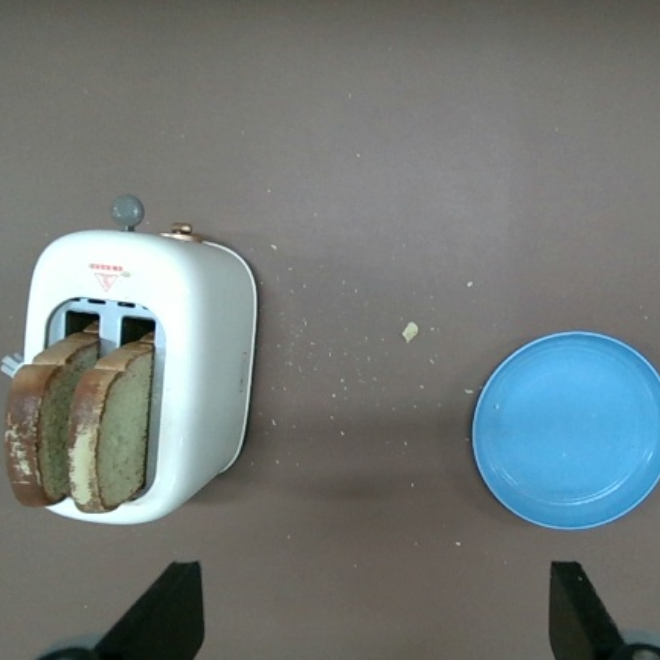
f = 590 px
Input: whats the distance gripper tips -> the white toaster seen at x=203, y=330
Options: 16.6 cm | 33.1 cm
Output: 33.1 cm
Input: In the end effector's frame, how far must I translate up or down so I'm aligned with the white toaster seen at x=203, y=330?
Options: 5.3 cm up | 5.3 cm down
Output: 5.3 cm up
